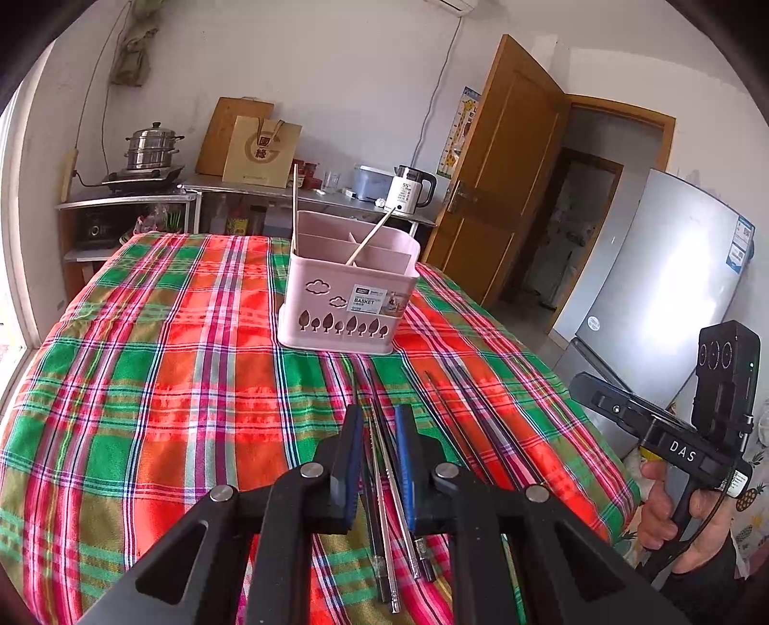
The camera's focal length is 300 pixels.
1. is the pink basket over 260 millimeters wide
[A] No [B] Yes
A
2. how far apart the plaid cloth at [168, 385] and the pink basket at [346, 298]
[A] 210 millimeters [B] 99 millimeters
A
